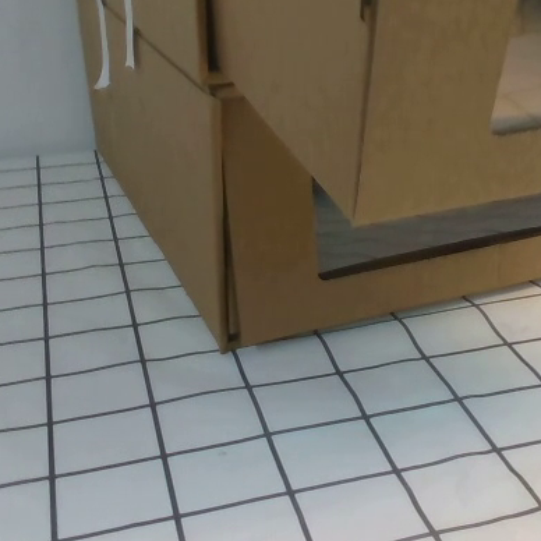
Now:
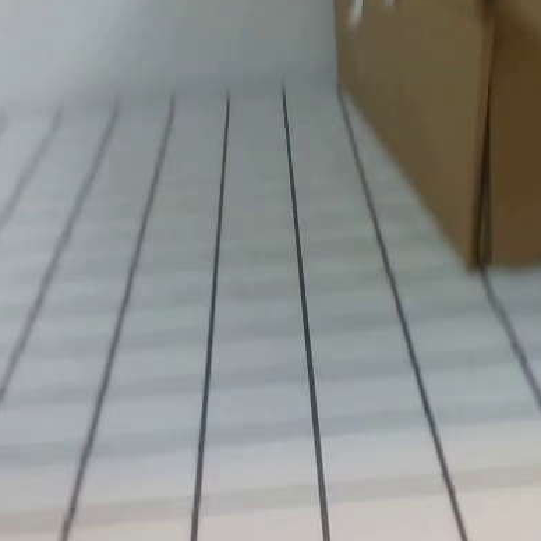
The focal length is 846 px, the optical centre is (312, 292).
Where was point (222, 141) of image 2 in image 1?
out of view
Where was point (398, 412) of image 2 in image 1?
[143, 512]
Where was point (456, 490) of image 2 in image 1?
out of view
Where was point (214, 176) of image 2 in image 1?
out of view
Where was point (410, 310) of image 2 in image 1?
[161, 395]
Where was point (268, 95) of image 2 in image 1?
[20, 160]
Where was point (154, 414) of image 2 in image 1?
out of view
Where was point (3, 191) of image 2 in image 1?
out of view
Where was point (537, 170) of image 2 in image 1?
[276, 250]
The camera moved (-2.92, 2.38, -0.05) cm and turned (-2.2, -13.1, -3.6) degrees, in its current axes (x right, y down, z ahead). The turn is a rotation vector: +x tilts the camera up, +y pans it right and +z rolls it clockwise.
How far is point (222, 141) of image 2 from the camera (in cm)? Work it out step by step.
Same point in image 1: out of view, so can't triangulate
Estimated depth ≈ 65.0 cm
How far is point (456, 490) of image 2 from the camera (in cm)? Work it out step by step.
Same point in image 1: out of view, so can't triangulate
Estimated depth ≈ 31.8 cm
